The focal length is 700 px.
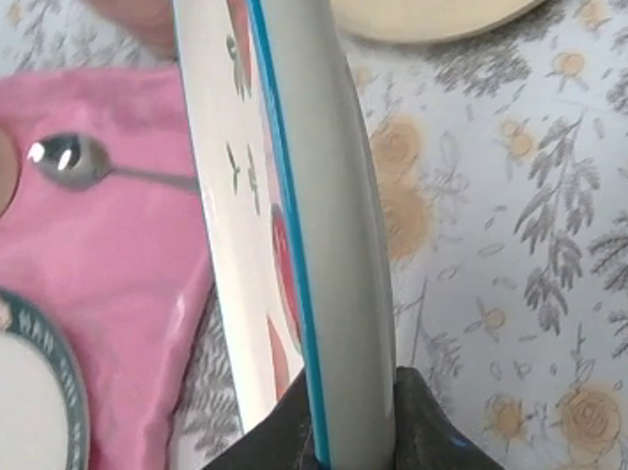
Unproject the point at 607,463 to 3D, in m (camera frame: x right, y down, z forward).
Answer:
(0.132, 0.103, 0.295)

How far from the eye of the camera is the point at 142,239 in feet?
1.40

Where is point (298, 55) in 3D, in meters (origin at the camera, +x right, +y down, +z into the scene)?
(-0.002, -0.024, 0.095)

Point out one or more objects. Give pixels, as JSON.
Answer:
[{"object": "white plate", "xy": [291, 219]}]

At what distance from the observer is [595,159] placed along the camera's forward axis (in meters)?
0.33

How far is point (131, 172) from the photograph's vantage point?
1.466 ft

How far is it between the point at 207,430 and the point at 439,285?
0.15 m

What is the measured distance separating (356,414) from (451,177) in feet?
0.93

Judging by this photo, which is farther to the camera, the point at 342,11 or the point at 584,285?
the point at 342,11

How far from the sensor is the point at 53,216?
1.521 feet

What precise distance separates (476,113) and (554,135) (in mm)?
42

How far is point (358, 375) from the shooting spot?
0.09 m

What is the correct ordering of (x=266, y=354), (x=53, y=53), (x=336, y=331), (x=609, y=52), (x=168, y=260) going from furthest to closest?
1. (x=53, y=53)
2. (x=168, y=260)
3. (x=609, y=52)
4. (x=266, y=354)
5. (x=336, y=331)

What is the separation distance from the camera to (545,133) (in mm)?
344

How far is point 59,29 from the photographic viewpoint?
51.1cm

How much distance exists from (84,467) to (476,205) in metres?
0.26

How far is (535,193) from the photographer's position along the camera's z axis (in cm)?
33.9

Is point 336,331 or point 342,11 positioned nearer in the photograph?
point 336,331
